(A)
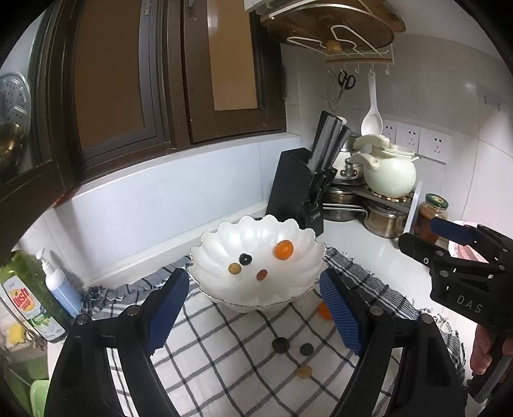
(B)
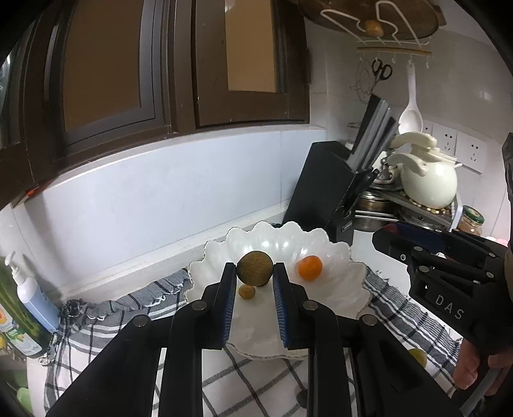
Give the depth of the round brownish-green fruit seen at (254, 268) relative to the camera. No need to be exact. From the viewpoint of this photo, the round brownish-green fruit seen at (254, 268) is 0.11 meters away.
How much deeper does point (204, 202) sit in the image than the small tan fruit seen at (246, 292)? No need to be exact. In this image, point (204, 202) is behind the small tan fruit seen at (246, 292) by roughly 0.08 meters.
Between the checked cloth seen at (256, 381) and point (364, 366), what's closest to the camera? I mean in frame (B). Out of the checked cloth seen at (256, 381) and point (364, 366), closest to the camera is point (364, 366).
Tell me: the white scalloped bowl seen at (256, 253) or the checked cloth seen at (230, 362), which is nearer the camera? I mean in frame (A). Measured from the camera, the closer of the white scalloped bowl seen at (256, 253) and the checked cloth seen at (230, 362) is the checked cloth.
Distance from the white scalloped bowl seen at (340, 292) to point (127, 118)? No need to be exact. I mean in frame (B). The straight-line distance between point (127, 118) and the white scalloped bowl seen at (340, 292) is 0.56 meters.
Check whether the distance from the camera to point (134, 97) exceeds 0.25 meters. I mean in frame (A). Yes
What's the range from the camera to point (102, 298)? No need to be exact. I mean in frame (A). In camera coordinates, point (102, 298) has a depth of 0.33 meters.
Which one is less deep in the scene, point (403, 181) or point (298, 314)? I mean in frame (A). Between point (298, 314) and point (403, 181), the nearer to the camera turns out to be point (298, 314).
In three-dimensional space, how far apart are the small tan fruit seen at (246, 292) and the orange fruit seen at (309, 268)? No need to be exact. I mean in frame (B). Taking depth into account, the small tan fruit seen at (246, 292) and the orange fruit seen at (309, 268) are 0.12 meters apart.
